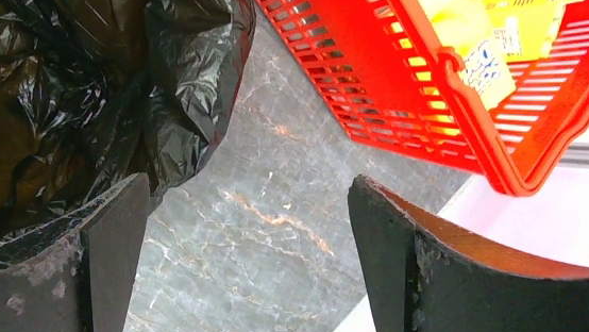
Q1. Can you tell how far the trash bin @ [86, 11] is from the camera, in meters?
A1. 0.277 m

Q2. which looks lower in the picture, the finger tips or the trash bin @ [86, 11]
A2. The finger tips

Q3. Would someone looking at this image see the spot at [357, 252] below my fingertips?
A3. Yes

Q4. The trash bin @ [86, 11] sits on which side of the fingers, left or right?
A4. Left

